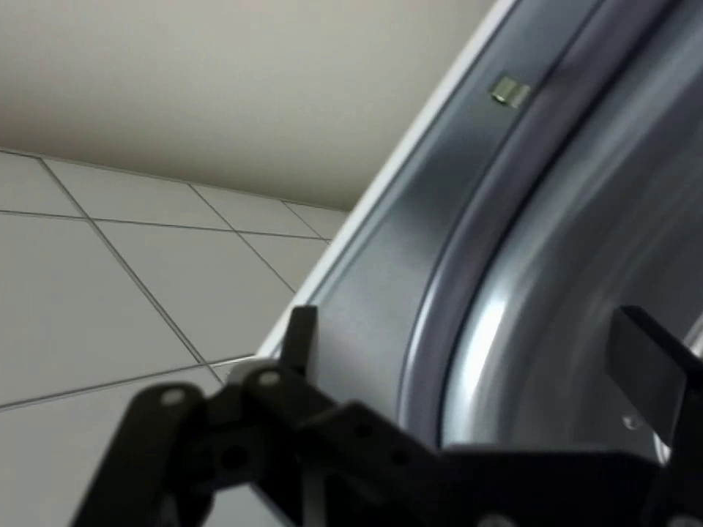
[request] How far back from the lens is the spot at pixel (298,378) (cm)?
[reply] ~11.7 centimeters
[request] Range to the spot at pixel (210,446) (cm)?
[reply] ~11.2 centimeters
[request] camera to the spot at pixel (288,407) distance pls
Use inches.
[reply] ~4.2 inches
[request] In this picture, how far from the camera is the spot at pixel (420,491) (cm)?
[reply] ~7.6 centimeters
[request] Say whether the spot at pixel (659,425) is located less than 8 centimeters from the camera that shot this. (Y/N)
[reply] N
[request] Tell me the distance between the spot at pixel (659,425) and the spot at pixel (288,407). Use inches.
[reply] ~3.7 inches
